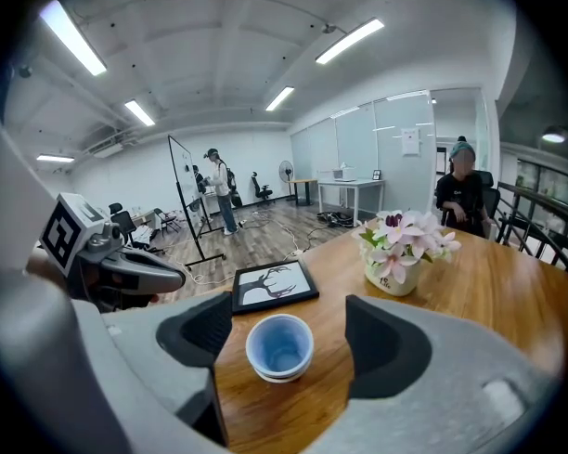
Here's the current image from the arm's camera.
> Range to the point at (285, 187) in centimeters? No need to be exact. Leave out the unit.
530
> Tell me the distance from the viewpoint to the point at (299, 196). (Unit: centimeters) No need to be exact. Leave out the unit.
502
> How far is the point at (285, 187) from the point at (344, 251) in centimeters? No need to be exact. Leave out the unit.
513
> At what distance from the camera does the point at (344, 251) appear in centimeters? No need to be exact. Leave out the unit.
44
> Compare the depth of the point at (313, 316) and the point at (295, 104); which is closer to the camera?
point at (313, 316)
